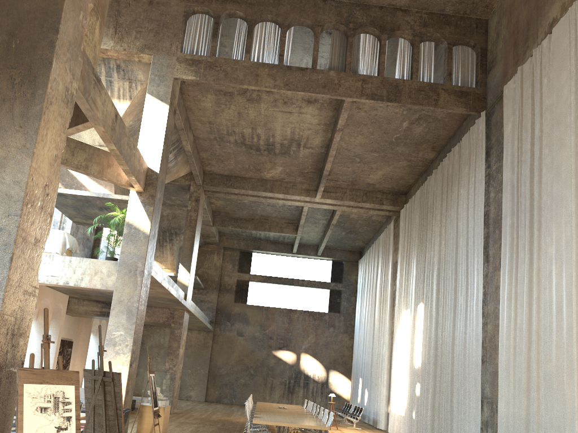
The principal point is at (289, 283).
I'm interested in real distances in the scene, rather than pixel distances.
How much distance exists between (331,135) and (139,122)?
580cm

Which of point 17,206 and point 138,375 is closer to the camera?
point 17,206

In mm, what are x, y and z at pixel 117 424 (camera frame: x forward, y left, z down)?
(6304, 2184, 1798)

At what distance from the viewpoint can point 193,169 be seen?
1816 cm

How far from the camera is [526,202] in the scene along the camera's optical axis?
9872 millimetres

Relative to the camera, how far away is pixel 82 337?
20341 millimetres

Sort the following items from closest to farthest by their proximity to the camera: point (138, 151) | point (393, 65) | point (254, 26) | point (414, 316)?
point (138, 151), point (254, 26), point (414, 316), point (393, 65)

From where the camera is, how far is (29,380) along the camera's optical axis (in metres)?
4.41

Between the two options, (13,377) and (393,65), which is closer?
(13,377)

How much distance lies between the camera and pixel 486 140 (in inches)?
491

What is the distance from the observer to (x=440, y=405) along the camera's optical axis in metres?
13.2

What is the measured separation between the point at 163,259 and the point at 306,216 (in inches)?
303

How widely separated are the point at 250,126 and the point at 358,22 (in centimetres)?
445

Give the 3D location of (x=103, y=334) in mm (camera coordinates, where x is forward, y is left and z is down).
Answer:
(22324, 8370, 2303)

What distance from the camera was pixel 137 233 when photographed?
11.6 meters

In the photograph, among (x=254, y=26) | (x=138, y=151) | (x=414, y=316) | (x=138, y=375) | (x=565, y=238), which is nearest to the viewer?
(x=565, y=238)

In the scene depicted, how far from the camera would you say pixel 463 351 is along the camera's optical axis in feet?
39.6

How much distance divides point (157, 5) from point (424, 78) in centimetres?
720

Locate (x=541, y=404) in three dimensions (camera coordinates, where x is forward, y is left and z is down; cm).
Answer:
(861, -437, 210)

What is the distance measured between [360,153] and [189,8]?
694 cm

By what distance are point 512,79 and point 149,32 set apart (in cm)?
885

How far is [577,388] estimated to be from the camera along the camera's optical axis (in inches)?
298

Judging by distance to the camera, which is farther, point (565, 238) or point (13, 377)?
point (565, 238)
